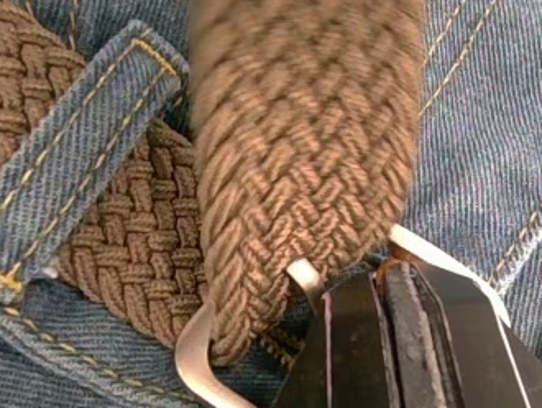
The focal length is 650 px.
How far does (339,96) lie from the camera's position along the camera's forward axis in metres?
0.082

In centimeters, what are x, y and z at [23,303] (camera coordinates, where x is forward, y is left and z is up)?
(10.4, 3.8, -1.6)

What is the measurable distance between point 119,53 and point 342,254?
0.053m

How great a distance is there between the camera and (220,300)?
0.298 feet

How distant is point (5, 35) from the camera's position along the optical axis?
0.370 feet

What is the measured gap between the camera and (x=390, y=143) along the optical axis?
86 mm

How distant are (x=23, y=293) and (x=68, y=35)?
1.91 inches

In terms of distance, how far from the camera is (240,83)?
0.267 ft

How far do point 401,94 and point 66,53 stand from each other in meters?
0.061

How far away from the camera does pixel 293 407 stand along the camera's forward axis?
6.5cm

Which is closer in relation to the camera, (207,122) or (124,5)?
(207,122)

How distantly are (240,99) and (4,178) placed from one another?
42mm

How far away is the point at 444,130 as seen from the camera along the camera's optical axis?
0.422 ft

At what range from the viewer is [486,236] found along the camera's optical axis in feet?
0.374

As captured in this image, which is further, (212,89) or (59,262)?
(59,262)

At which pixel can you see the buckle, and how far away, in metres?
[225,366], 0.099 metres

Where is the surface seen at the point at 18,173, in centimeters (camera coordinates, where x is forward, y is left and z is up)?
(10.3, 3.8, 0.4)

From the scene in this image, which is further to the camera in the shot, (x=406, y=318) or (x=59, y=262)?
(x=59, y=262)
